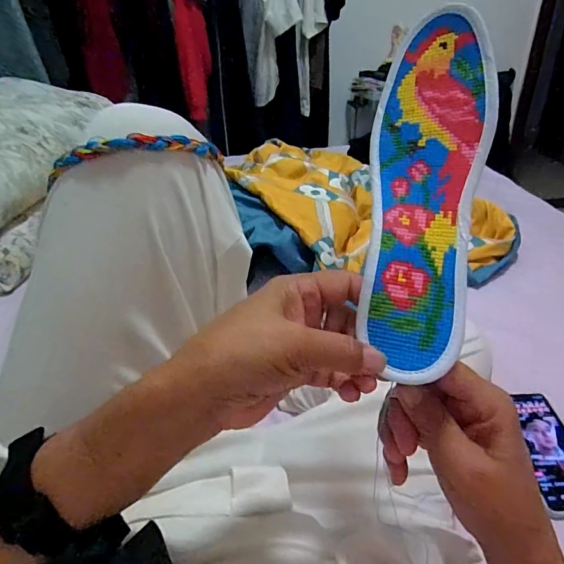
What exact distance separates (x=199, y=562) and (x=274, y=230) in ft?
2.035

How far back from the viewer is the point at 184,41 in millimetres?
1524

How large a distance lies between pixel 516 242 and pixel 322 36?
118.3cm

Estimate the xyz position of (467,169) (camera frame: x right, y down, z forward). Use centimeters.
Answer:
(11.5, -7.0, 25.7)

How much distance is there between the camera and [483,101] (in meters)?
0.256

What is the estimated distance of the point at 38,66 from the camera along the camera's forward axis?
141.7cm

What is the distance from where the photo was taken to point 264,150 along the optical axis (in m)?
1.222

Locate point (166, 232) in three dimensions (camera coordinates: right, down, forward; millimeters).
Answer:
(-87, -37, 320)

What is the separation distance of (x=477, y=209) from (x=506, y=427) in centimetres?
76.8

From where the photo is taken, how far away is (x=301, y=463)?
0.389m

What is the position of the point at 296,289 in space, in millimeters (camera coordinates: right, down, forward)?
(9, 4, 245)

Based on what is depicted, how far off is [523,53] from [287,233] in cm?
199.1

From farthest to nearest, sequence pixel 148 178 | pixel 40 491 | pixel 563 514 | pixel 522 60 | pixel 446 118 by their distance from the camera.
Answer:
pixel 522 60, pixel 563 514, pixel 148 178, pixel 446 118, pixel 40 491

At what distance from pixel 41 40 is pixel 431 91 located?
163.8 cm

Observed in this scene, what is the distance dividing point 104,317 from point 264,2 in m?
1.600

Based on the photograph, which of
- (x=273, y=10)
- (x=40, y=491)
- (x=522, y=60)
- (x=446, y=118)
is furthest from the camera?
(x=522, y=60)

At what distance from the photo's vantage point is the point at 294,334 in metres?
0.216

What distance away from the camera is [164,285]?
0.327 metres

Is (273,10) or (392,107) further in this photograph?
(273,10)

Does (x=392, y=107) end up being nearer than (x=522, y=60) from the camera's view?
Yes

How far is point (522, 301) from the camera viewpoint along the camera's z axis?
0.850 m

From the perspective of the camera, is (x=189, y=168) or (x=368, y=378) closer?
(x=368, y=378)

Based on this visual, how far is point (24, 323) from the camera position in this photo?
1.074ft
